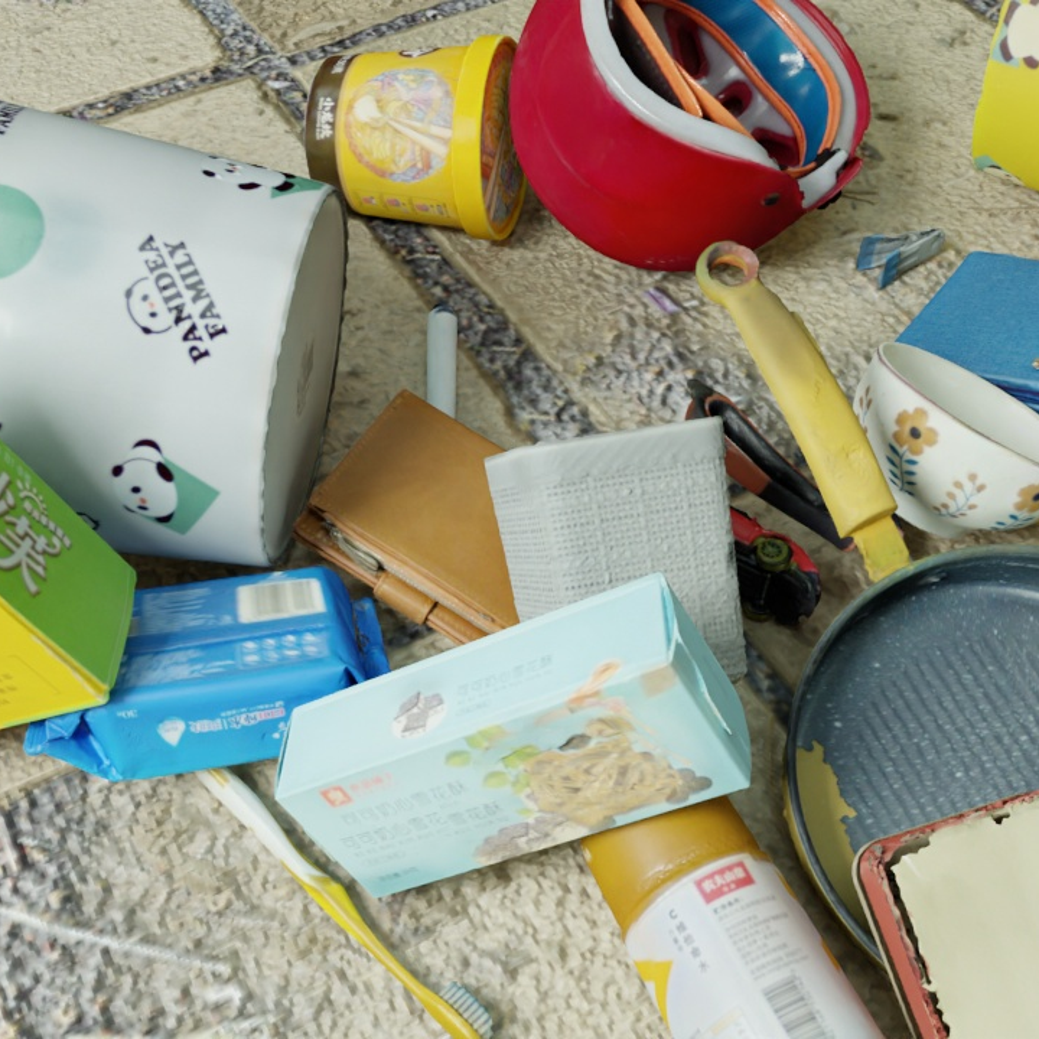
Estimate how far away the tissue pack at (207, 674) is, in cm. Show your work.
Edges: (29, 725), (388, 672)
Actual size ≈ 16.2 cm
Size in pixels = √((388 - 29)² + (725 - 672)²) = 363 px
Focal length ≈ 1320 px
Depth = focal length × actual size / size in pixels = 1320 × 16.2 / 363 = 58.9 cm
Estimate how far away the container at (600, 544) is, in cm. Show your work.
Edges: (499, 536), (733, 536)
Actual size ≈ 10.3 cm
Size in pixels = 733 - 499 = 234 px
Depth = focal length × actual size / size in pixels = 1320 × 10.3 / 234 = 58.1 cm
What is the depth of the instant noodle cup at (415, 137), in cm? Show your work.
Edges: (304, 137), (512, 137)
Actual size ≈ 12.7 cm
Size in pixels = 512 - 304 = 208 px
Depth = focal length × actual size / size in pixels = 1320 × 12.7 / 208 = 80.6 cm
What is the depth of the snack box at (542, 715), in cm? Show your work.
Edges: (303, 831), (725, 673)
Actual size ≈ 17.7 cm
Size in pixels = √((725 - 303)² + (831 - 673)²) = 451 px
Depth = focal length × actual size / size in pixels = 1320 × 17.7 / 451 = 51.8 cm
